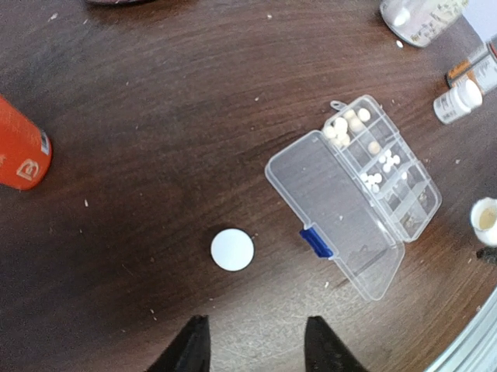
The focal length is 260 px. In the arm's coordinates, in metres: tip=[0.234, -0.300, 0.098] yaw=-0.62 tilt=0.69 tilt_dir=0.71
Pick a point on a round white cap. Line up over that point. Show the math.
Round white cap: pixel (231, 247)
Going straight down, the gripper lands at: (234, 296)
Offset right in the picture ≈ -0.004 m
Offset up in the picture ≈ 0.035 m
Picture right, in the arm's axes = (cos(yaw), sin(yaw)) = (cos(-0.62), sin(-0.62)) = (0.814, -0.581)
Picture up, in the arm's axes = (-sin(yaw), cos(yaw)) = (0.581, 0.814)
Move = offset right · picture right + offset up · picture up = -0.004 · (0.814, -0.581) + 0.035 · (0.581, 0.814) = (0.017, 0.031) m
Target = tip + move = (0.234, -0.300) + (0.017, 0.031) = (0.251, -0.269) m
Length of the move = √(0.017² + 0.031²) = 0.035 m
Lined up before the move (within 0.02 m)? 0.035 ≥ 0.02, so no
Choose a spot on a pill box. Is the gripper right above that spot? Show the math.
Pill box: pixel (359, 224)
Going straight down, the gripper lands at: (234, 296)
Offset right in the picture ≈ 0.103 m
Offset up in the picture ≈ 0.054 m
Picture right, in the arm's axes = (cos(yaw), sin(yaw)) = (cos(-0.62), sin(-0.62)) = (0.814, -0.581)
Picture up, in the arm's axes = (-sin(yaw), cos(yaw)) = (0.581, 0.814)
Move = offset right · picture right + offset up · picture up = 0.103 · (0.814, -0.581) + 0.054 · (0.581, 0.814) = (0.115, -0.016) m
Target = tip + move = (0.234, -0.300) + (0.115, -0.016) = (0.349, -0.316) m
Length of the move = √(0.115² + (-0.016)²) = 0.116 m
Lined up (within 0.02 m)? 0.116 ≥ 0.02, so no
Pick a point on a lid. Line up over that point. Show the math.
Lid: pixel (306, 173)
Going straight down, the gripper lands at: (234, 296)
Offset right in the picture ≈ 0.055 m
Offset up in the picture ≈ 0.093 m
Picture right, in the arm's axes = (cos(yaw), sin(yaw)) = (cos(-0.62), sin(-0.62)) = (0.814, -0.581)
Picture up, in the arm's axes = (-sin(yaw), cos(yaw)) = (0.581, 0.814)
Move = offset right · picture right + offset up · picture up = 0.055 · (0.814, -0.581) + 0.093 · (0.581, 0.814) = (0.099, 0.044) m
Target = tip + move = (0.234, -0.300) + (0.099, 0.044) = (0.333, -0.256) m
Length of the move = √(0.099² + 0.044²) = 0.108 m
Lined up before the move (within 0.02 m)? 0.108 ≥ 0.02, so no
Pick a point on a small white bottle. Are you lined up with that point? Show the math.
Small white bottle: pixel (458, 102)
Going straight down, the gripper lands at: (234, 296)
Offset right in the picture ≈ 0.235 m
Offset up in the picture ≈ 0.182 m
Picture right, in the arm's axes = (cos(yaw), sin(yaw)) = (cos(-0.62), sin(-0.62)) = (0.814, -0.581)
Picture up, in the arm's axes = (-sin(yaw), cos(yaw)) = (0.581, 0.814)
Move = offset right · picture right + offset up · picture up = 0.235 · (0.814, -0.581) + 0.182 · (0.581, 0.814) = (0.297, 0.012) m
Target = tip + move = (0.234, -0.300) + (0.297, 0.012) = (0.531, -0.288) m
Length of the move = √(0.297² + 0.012²) = 0.297 m
Lined up (within 0.02 m)? 0.297 ≥ 0.02, so no
